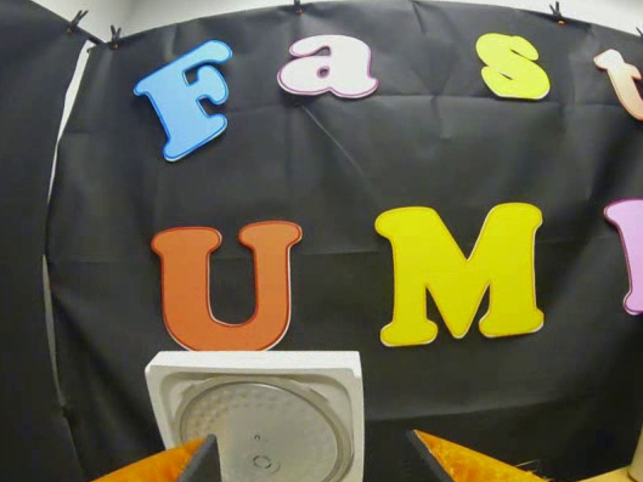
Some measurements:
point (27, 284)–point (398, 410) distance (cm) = 85
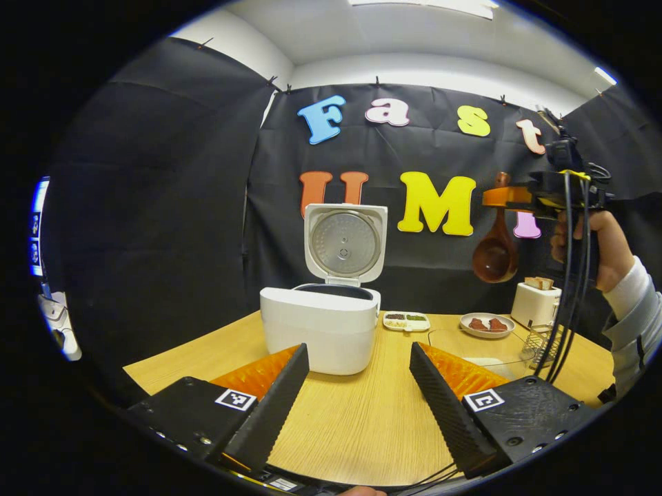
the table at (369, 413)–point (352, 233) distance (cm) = 50
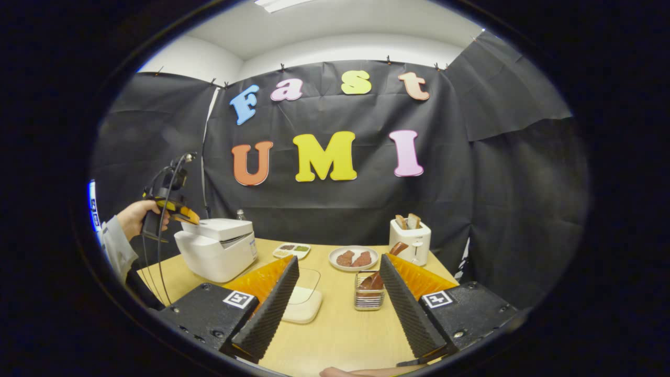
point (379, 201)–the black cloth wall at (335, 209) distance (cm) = 26
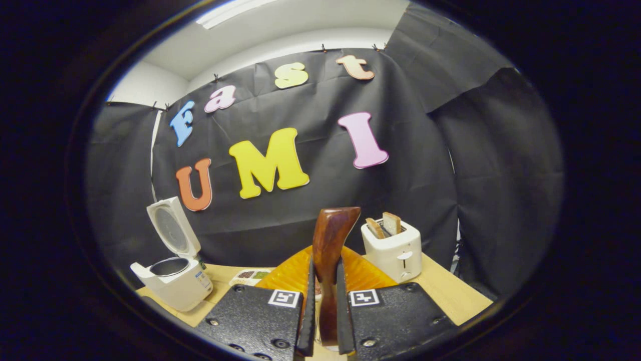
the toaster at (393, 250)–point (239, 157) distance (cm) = 78
